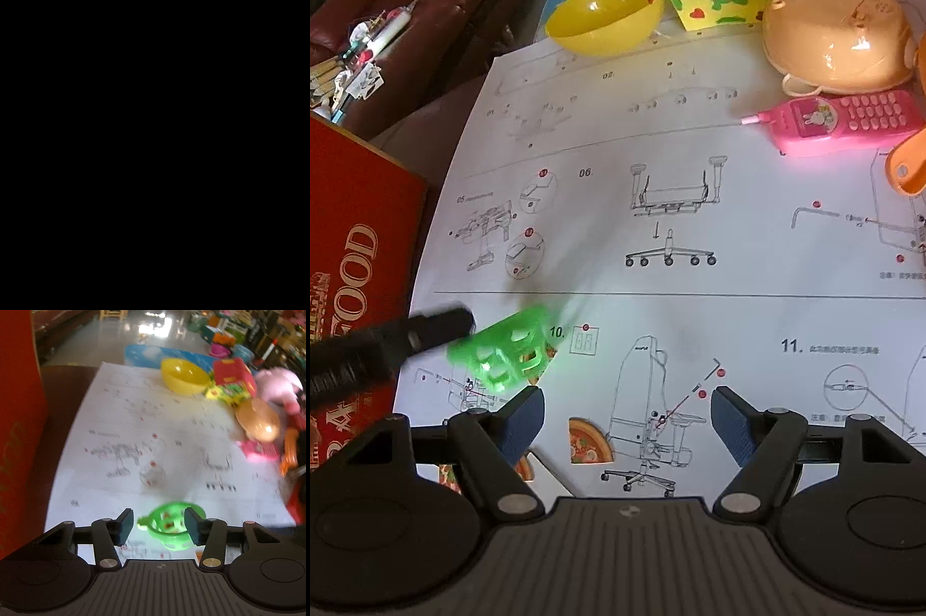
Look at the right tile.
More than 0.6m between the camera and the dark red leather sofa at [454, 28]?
yep

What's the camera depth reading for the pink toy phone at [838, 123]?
0.161m

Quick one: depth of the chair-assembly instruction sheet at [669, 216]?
0.211m

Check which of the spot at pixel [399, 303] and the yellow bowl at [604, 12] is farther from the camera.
the spot at pixel [399, 303]

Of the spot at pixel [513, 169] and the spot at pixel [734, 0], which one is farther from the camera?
the spot at pixel [513, 169]

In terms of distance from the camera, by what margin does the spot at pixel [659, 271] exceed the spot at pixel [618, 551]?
0.160m

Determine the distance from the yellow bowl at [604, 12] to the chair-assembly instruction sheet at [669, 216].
0.209m

